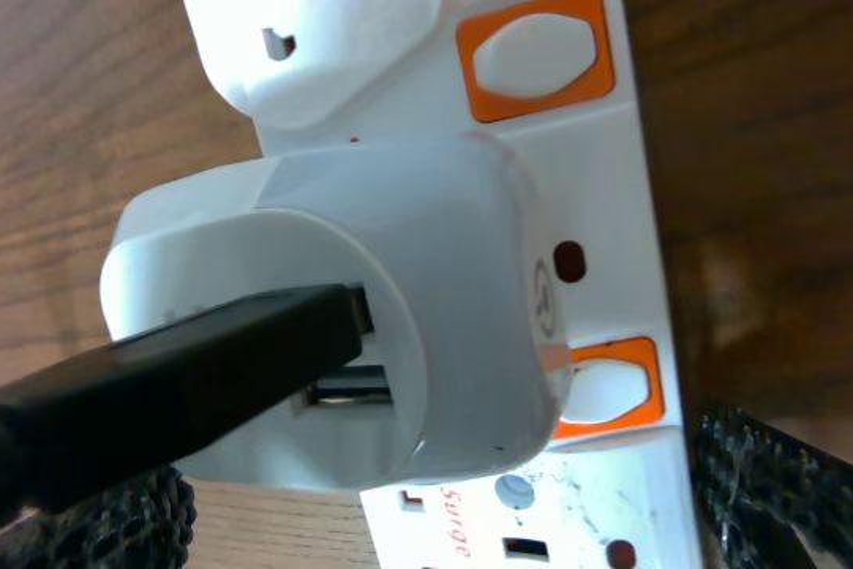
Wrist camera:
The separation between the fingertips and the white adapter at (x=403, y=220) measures 0.057 meters.
